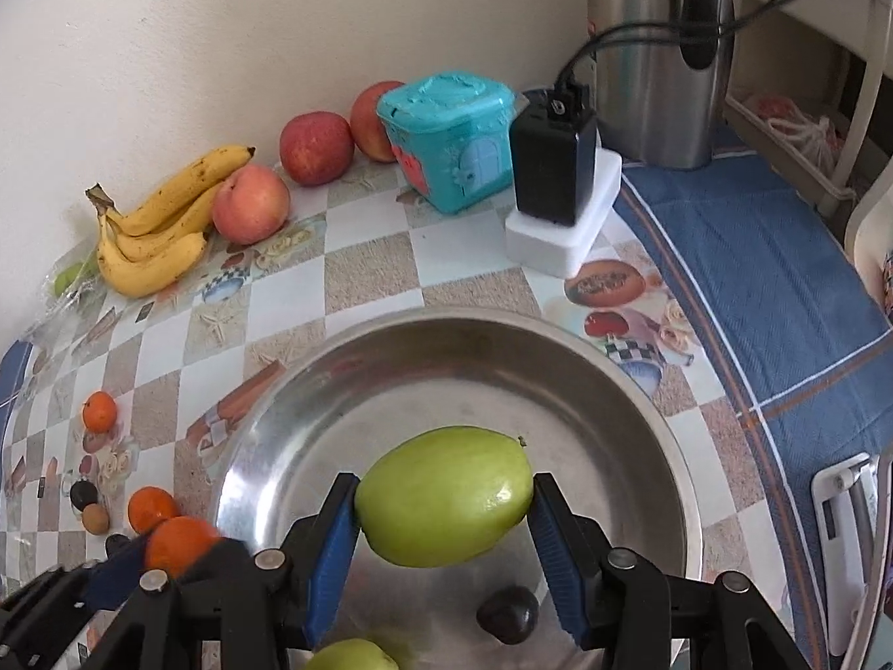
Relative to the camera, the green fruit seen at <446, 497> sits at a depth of 10cm.
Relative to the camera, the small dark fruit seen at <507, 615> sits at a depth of 15cm.
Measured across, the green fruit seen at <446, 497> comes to 5cm.
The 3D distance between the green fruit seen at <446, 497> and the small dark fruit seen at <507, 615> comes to 9cm.
